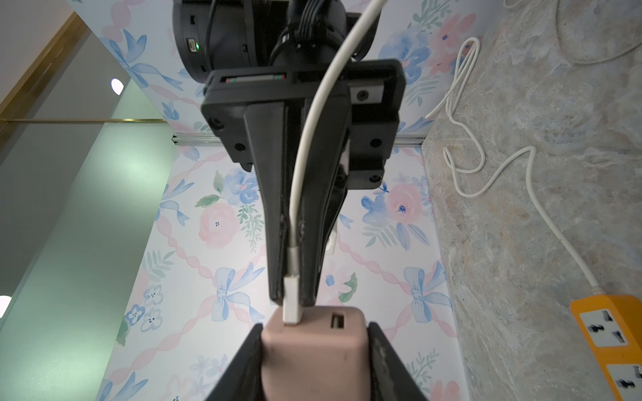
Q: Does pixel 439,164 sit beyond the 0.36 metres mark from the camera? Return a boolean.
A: True
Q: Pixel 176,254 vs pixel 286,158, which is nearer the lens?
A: Pixel 286,158
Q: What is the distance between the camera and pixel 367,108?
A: 0.12 metres
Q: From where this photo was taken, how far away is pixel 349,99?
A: 0.09 metres
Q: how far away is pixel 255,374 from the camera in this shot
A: 0.08 metres
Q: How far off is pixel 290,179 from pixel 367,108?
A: 0.06 metres
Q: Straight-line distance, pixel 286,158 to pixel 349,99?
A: 0.03 metres
